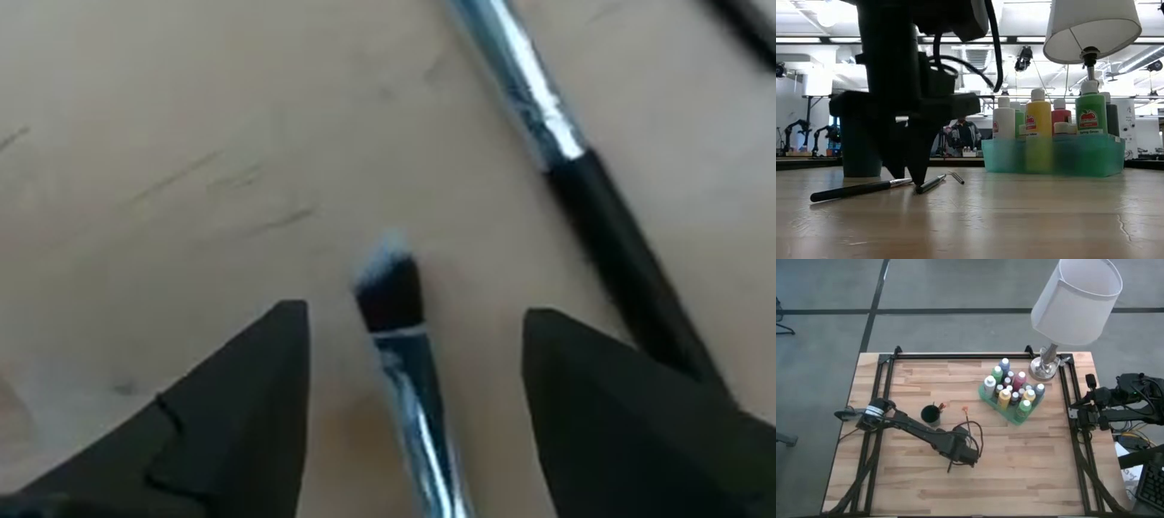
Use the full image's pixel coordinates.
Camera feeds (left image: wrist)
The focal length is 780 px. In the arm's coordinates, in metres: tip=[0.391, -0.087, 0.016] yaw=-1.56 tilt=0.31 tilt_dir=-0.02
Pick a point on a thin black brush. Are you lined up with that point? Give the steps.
Thin black brush: at (427, 422)
Where the gripper would land: (418, 337)
Error right in the image ≈ 0.001 m
Error up in the image ≈ -0.012 m
Image right, in the arm's axes = (cos(yaw), sin(yaw)) = (cos(-1.56), sin(-1.56)) = (0.011, -1.000)
Image up, in the arm's axes = (-sin(yaw), cos(yaw)) = (1.000, 0.011)
Move = error right × image right + error up × image up = 0.001 × (0.011, -1.000) + (-0.012) × (1.000, 0.011) = (-0.012, -0.001) m
Target = tip + move = (0.391, -0.087) + (-0.012, -0.001) = (0.379, -0.088) m
Length of the move = √((-0.012)² + (-0.001)²) = 0.012 m
Lined up (within 0.02 m)? 0.012 < 0.02, so yes
